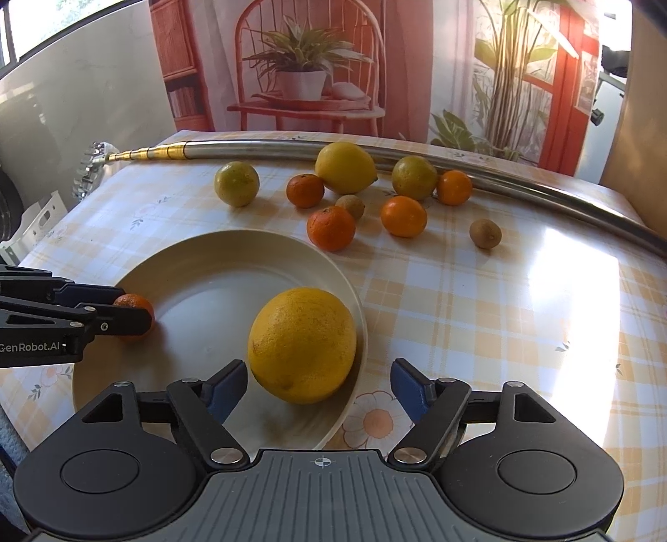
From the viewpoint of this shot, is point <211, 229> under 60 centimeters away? Yep.
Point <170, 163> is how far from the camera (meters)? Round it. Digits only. 0.44
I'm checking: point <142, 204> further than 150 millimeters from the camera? Yep.
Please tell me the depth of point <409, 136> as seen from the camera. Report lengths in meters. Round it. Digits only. 0.70
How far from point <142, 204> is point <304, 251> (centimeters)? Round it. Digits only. 27
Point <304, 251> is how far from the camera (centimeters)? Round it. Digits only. 22
